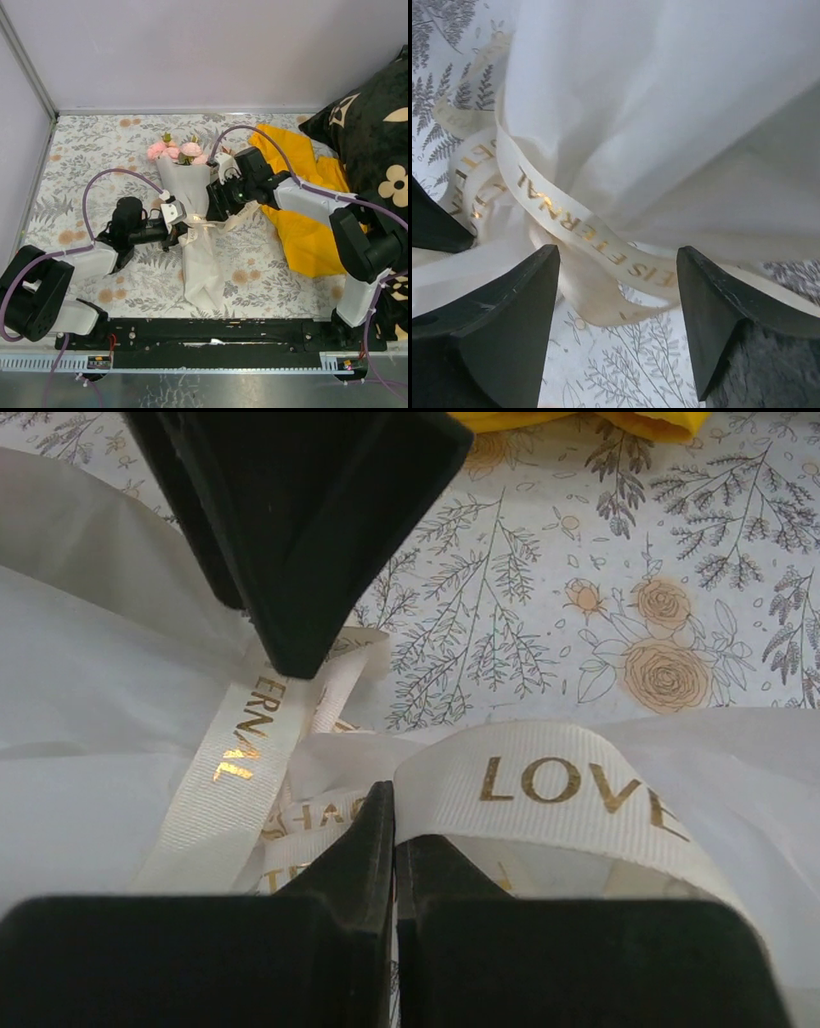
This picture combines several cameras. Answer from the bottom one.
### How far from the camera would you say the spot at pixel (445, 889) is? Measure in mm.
81

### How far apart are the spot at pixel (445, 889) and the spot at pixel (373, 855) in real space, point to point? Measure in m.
0.018

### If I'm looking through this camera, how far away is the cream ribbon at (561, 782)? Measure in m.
0.090

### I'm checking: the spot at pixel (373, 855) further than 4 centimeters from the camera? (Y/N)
Y.

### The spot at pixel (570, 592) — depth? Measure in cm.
27.5

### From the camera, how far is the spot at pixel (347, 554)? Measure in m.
0.143

